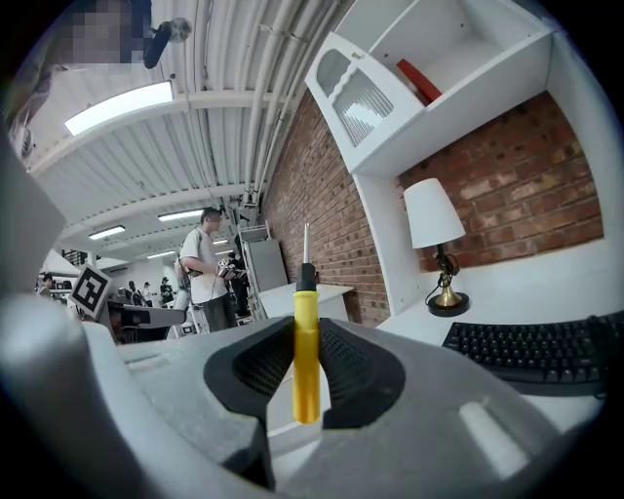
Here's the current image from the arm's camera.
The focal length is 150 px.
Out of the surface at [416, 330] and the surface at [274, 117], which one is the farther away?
The surface at [274, 117] sits farther back.

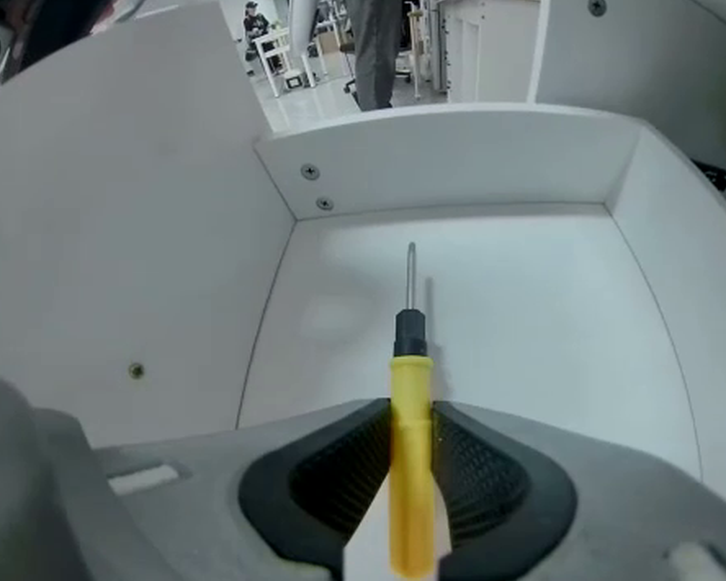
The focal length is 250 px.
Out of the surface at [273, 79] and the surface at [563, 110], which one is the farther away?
The surface at [273, 79] sits farther back.

